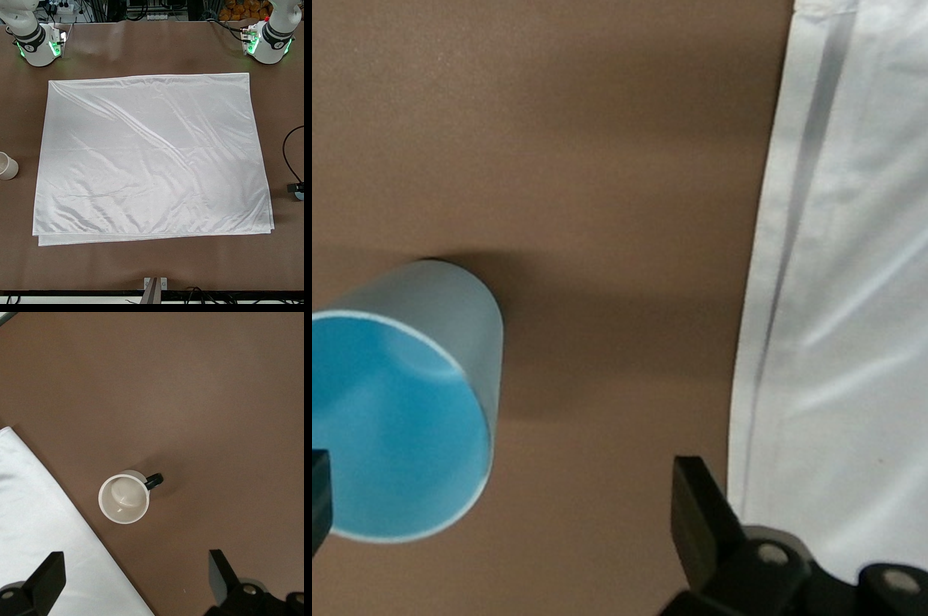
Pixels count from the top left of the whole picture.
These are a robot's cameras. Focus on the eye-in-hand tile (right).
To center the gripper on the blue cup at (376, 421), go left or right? left
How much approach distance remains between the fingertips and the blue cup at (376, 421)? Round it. 6 cm
